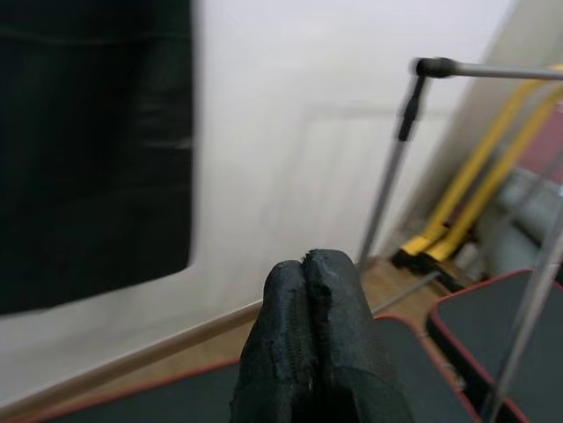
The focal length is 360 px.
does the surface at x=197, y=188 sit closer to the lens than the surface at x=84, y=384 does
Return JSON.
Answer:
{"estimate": true}
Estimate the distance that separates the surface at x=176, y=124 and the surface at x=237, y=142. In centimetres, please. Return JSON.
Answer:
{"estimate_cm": 15.7}
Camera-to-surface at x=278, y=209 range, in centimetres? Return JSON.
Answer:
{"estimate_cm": 79.8}
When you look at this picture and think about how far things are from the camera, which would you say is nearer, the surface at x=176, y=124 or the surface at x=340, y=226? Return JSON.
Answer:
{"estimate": "surface at x=176, y=124"}
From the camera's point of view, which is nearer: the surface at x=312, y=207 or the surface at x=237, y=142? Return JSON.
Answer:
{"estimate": "surface at x=237, y=142"}
